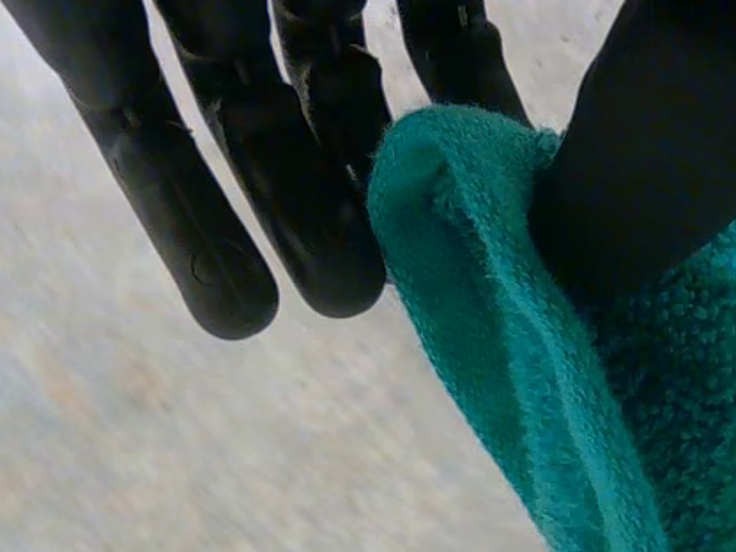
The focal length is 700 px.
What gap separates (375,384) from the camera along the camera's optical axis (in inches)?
26.80

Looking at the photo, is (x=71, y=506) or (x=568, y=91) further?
(x=568, y=91)

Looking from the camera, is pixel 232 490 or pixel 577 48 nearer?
pixel 232 490

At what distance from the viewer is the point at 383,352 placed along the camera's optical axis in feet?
2.26

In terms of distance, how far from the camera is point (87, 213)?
0.67 meters

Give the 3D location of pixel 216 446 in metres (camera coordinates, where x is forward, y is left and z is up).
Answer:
(0.643, 0.139, -0.158)

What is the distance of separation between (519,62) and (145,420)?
545mm

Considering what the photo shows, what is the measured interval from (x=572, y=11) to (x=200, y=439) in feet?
2.06

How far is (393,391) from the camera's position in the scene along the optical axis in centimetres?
68.2

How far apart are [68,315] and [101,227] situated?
87mm

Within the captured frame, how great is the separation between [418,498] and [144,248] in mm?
354

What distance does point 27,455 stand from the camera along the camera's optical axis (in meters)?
0.61

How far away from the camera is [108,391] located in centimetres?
63.7

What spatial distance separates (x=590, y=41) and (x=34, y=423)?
0.71 metres

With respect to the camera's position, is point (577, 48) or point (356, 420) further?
point (577, 48)

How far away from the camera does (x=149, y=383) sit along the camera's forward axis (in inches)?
25.36

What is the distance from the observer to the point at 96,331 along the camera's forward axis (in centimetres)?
64.6

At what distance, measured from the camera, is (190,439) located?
2.100 ft

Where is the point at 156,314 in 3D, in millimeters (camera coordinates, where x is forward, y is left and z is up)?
(658, 195, -36)

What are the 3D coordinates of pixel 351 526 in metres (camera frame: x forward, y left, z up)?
(0.648, 0.016, -0.238)

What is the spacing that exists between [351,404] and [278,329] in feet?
0.33
